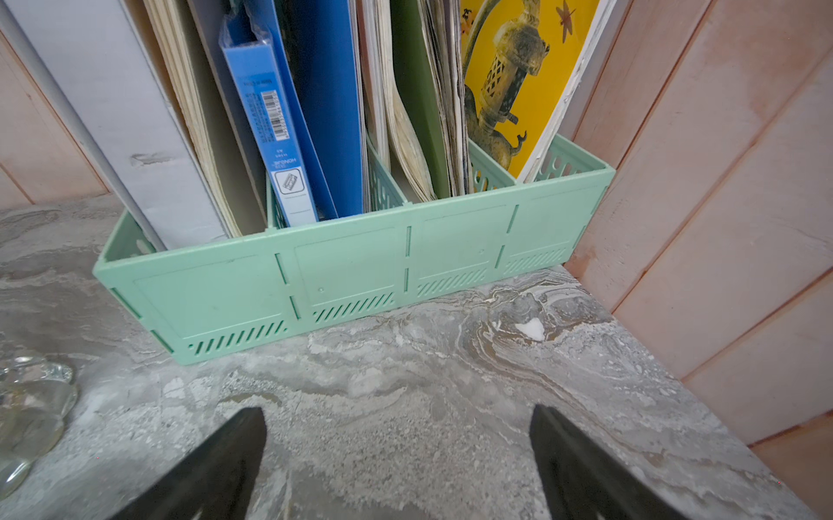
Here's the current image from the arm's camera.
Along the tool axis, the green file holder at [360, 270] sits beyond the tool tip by 11.0 centimeters.
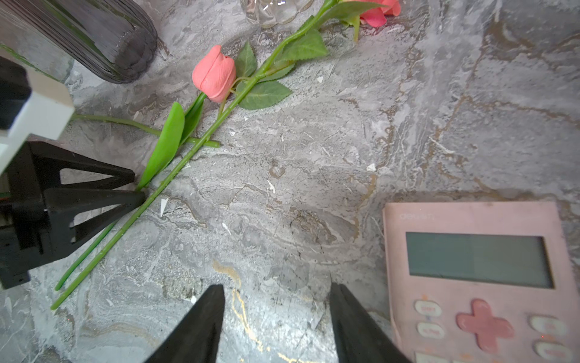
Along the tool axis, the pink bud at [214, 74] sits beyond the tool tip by 14.9 centimeters.
